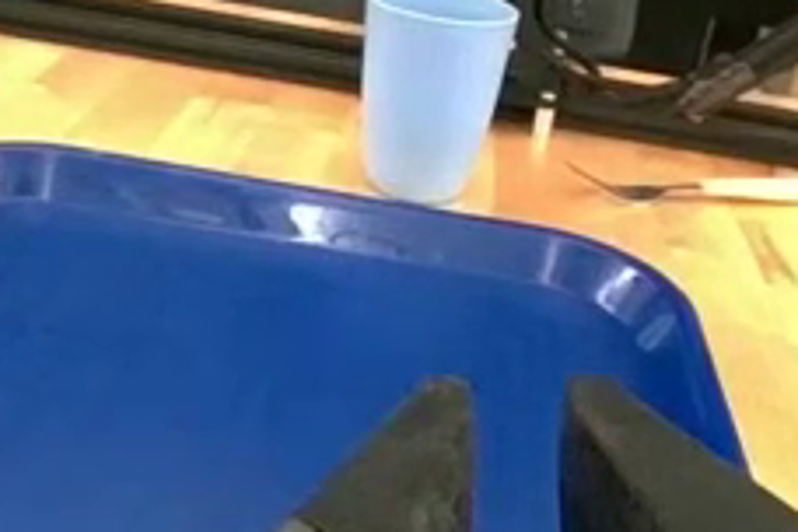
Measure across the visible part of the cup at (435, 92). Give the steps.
Real size ≈ 7.0 cm
Edges: (365, 92), (498, 92)
Size in the image = 498 - 365 = 133 px
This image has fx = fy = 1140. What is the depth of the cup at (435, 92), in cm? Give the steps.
Distance = focal length * real size / size in the image = 1140 * 7.0 / 133 = 60.0 cm
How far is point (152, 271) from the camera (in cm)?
48.6
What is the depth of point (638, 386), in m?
0.462
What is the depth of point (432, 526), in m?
0.074
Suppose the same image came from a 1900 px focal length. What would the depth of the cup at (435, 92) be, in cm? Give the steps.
Distance = focal length * real size / size in the image = 1900 * 7.0 / 133 = 100.0 cm
